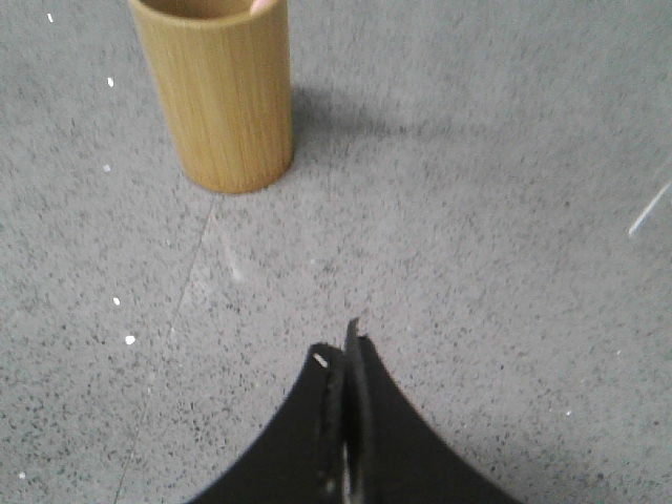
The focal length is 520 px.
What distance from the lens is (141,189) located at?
352mm

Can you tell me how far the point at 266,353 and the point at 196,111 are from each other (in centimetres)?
14.0

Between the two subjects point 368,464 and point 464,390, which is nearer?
point 368,464

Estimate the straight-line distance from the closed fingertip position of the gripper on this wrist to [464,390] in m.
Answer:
0.18

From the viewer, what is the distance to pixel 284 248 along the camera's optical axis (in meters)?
0.33

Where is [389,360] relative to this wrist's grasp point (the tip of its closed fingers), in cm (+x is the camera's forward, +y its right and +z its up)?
(17.1, 2.8, -3.5)

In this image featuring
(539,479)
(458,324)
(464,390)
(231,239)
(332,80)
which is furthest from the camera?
(332,80)

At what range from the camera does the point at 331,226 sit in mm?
338

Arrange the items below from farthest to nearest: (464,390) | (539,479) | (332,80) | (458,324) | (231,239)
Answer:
(332,80)
(231,239)
(458,324)
(464,390)
(539,479)

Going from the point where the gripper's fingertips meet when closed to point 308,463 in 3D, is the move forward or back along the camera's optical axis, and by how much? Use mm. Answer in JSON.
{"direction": "back", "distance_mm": 47}

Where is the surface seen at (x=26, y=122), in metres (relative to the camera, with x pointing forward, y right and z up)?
(0.384, -0.225, 0.087)

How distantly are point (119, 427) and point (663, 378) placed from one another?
0.956ft

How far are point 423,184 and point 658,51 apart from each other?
0.27 meters

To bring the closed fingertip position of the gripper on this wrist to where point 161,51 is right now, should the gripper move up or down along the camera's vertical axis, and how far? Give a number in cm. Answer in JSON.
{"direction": "up", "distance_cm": 12.7}

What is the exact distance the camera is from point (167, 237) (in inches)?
13.00

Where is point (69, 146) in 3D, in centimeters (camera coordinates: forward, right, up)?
(37.1, -18.7, 6.7)

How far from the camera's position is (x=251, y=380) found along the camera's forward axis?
0.28 m

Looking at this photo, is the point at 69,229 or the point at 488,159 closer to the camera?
the point at 69,229

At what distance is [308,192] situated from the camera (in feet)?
1.16

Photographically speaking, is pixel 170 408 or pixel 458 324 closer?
pixel 170 408

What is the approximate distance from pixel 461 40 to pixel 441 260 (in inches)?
9.05

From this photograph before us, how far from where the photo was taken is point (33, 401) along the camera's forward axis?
0.893ft

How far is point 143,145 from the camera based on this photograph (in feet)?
1.23

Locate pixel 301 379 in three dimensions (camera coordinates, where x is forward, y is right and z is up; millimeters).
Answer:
(95, -6, -26)

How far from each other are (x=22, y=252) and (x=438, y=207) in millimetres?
266

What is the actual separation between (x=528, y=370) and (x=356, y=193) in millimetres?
153

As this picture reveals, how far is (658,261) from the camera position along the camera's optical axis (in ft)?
1.07
